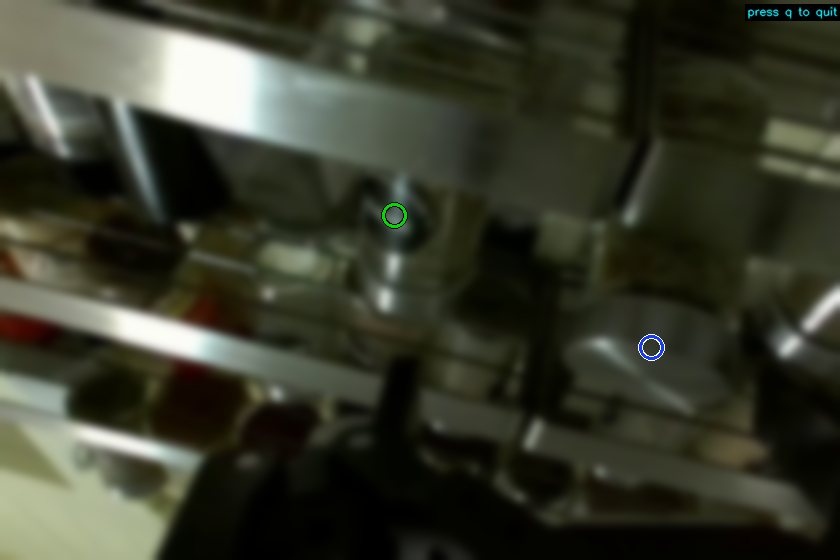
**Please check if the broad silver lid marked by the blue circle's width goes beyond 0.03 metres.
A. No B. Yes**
B.

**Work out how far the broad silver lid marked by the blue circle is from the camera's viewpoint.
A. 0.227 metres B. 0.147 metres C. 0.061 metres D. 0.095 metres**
B.

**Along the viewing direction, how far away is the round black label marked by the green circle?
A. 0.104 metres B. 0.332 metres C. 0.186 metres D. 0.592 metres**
C.

